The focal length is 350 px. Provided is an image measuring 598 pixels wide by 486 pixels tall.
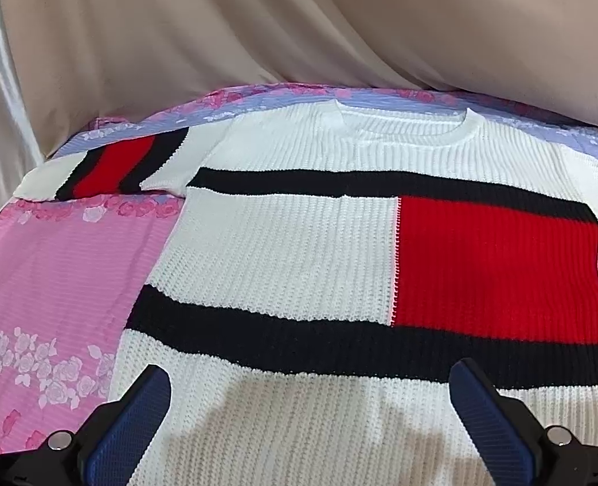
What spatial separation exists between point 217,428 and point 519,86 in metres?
0.618

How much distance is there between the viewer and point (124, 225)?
342mm

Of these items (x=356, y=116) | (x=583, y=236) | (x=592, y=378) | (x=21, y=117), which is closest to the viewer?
(x=592, y=378)

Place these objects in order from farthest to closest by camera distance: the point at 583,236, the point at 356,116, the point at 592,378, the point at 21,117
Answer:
1. the point at 21,117
2. the point at 356,116
3. the point at 583,236
4. the point at 592,378

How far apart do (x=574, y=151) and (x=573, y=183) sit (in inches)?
3.28

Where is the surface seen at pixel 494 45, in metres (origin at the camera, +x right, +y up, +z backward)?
(0.292, 0.308, -0.421)

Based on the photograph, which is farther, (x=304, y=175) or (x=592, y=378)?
(x=304, y=175)

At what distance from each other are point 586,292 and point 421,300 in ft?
0.471

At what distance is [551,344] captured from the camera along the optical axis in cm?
18.5

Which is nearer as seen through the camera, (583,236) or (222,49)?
(583,236)

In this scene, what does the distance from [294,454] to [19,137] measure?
29.15 inches

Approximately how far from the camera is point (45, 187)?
0.427 m

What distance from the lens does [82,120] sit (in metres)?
0.655

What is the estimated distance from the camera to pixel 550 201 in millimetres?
282

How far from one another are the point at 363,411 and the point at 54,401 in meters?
0.234

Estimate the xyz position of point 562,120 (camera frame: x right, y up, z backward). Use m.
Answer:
(0.473, 0.233, -0.488)

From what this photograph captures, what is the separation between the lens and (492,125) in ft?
1.246

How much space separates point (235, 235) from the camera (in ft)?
0.933

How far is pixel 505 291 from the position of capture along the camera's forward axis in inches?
8.67

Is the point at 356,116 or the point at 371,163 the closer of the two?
the point at 371,163

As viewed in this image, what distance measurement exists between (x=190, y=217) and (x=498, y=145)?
340mm

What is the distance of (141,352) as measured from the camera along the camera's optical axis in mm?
221

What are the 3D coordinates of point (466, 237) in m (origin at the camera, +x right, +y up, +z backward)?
(0.131, 0.006, -0.258)
